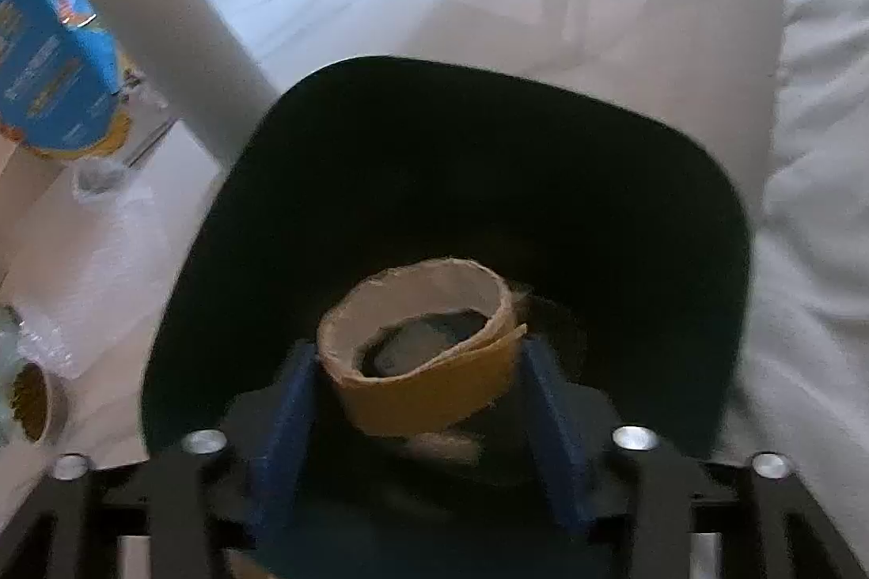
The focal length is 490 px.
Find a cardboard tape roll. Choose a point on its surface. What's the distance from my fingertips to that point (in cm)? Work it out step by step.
Where the fingertips would meet: at (423, 354), depth ~ 12.9 cm
Cardboard tape roll: at (470, 373), depth ~ 10.5 cm
Ahead = object depth - fingertip depth = 10.5 - 12.9 = -2.4 cm
Right of the fingertips ~ 1.0 cm
Down from the fingertips ~ -0.2 cm
Total distance = sqrt(ahead**2 + right**2 + down**2) = sqrt((-2.4)**2 + 1.0**2 + (-0.2)**2) = 2.6 cm
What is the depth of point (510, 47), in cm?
55.0
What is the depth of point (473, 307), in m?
0.125
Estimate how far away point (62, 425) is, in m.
0.448
